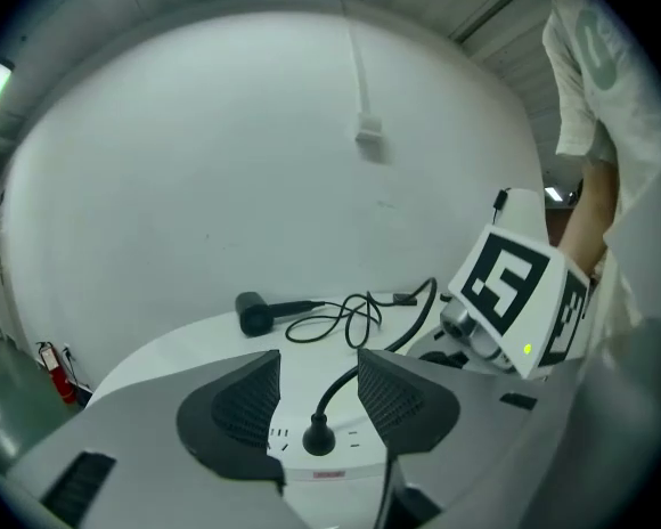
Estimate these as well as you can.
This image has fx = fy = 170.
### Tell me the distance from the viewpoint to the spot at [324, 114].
around 18.6 inches

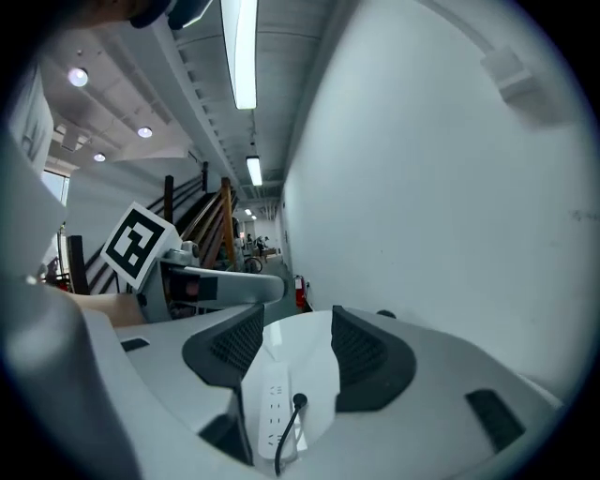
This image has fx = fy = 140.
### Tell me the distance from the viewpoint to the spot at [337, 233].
around 35.4 inches

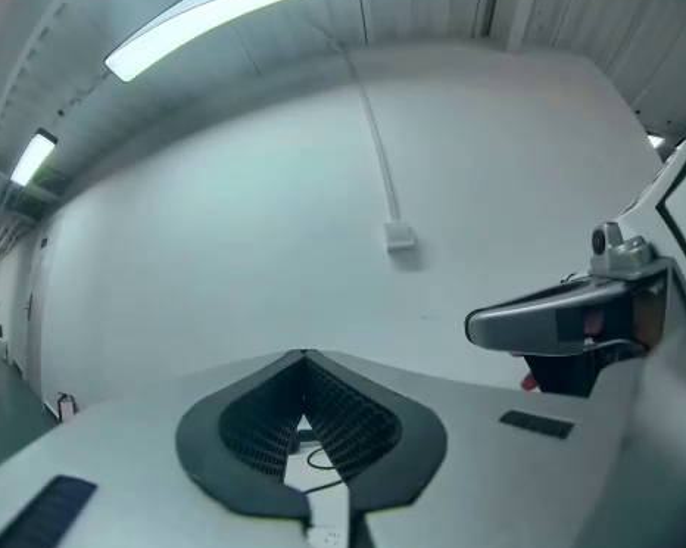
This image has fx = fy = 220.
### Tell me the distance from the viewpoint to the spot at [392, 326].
around 27.7 inches

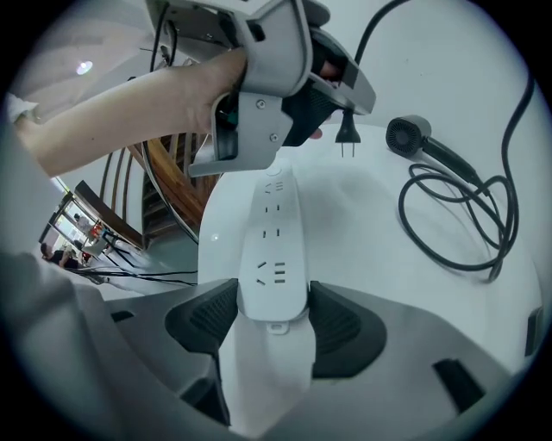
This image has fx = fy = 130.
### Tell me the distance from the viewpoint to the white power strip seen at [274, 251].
around 4.1 inches

